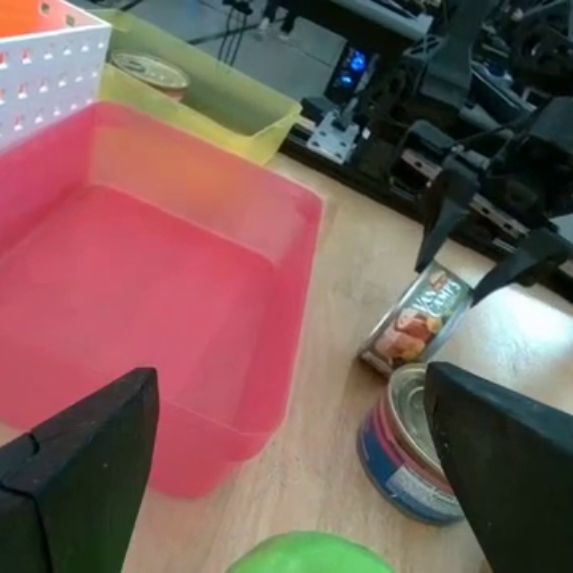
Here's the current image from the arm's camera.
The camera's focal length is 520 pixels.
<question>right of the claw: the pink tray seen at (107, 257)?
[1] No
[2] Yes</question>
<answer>[1]</answer>
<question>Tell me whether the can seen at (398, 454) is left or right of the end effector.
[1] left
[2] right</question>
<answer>[2]</answer>
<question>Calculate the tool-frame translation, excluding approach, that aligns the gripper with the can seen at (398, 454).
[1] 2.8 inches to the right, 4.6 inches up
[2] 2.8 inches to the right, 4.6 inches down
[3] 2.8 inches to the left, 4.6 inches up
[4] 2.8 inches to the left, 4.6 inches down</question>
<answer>[2]</answer>
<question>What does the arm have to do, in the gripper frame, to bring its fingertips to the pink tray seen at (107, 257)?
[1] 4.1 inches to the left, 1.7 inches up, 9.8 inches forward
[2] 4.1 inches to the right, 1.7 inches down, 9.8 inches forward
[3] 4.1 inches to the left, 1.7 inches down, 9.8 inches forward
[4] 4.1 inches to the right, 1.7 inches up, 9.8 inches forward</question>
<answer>[3]</answer>
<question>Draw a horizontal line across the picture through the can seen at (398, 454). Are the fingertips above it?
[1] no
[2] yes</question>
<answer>[2]</answer>
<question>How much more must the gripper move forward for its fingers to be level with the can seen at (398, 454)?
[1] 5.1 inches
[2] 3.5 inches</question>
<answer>[1]</answer>
